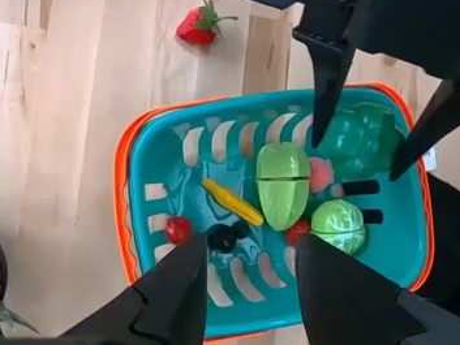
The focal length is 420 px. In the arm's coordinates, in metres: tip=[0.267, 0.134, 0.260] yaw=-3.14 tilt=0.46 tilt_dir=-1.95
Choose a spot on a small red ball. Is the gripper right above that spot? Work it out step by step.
Small red ball: pixel (179, 227)
Where the gripper would land: (176, 227)
Offset right in the image ≈ 0.001 m
Offset up in the image ≈ 0.000 m
Image right, in the arm's axes = (cos(yaw), sin(yaw)) = (cos(-3.14), sin(-3.14)) = (-1.000, -0.002)
Image up, in the arm's axes = (-sin(yaw), cos(yaw)) = (0.002, -1.000)
Move = offset right × image right + offset up × image up = 0.001 × (-1.000, -0.002) + 0.000 × (0.002, -1.000) = (-0.001, 0.000) m
Target = tip + move = (0.267, 0.134) + (-0.001, 0.000) = (0.266, 0.134) m
Length of the move = √((-0.001)² + 0.000²) = 0.001 m
Lined up (within 0.02 m)? 0.001 < 0.02, so yes
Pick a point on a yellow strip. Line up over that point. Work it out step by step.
Yellow strip: pixel (233, 199)
Where the gripper would land: (176, 227)
Offset right in the image ≈ 0.050 m
Offset up in the image ≈ 0.024 m
Image right, in the arm's axes = (cos(yaw), sin(yaw)) = (cos(-3.14), sin(-3.14)) = (-1.000, -0.002)
Image up, in the arm's axes = (-sin(yaw), cos(yaw)) = (0.002, -1.000)
Move = offset right × image right + offset up × image up = 0.050 × (-1.000, -0.002) + 0.024 × (0.002, -1.000) = (-0.050, -0.024) m
Target = tip + move = (0.267, 0.134) + (-0.050, -0.024) = (0.217, 0.110) m
Length of the move = √((-0.050)² + (-0.024)²) = 0.055 m
Already lined up (within 0.02 m)? 0.055 ≥ 0.02, so no
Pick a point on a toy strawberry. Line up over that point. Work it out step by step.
Toy strawberry: pixel (203, 24)
Where the gripper would land: (176, 227)
Offset right in the image ≈ 0.019 m
Offset up in the image ≈ 0.176 m
Image right, in the arm's axes = (cos(yaw), sin(yaw)) = (cos(-3.14), sin(-3.14)) = (-1.000, -0.002)
Image up, in the arm's axes = (-sin(yaw), cos(yaw)) = (0.002, -1.000)
Move = offset right × image right + offset up × image up = 0.019 × (-1.000, -0.002) + 0.176 × (0.002, -1.000) = (-0.019, -0.176) m
Target = tip + move = (0.267, 0.134) + (-0.019, -0.176) = (0.248, -0.042) m
Length of the move = √((-0.019)² + (-0.176)²) = 0.177 m
Already lined up (within 0.02 m)? 0.177 ≥ 0.02, so no
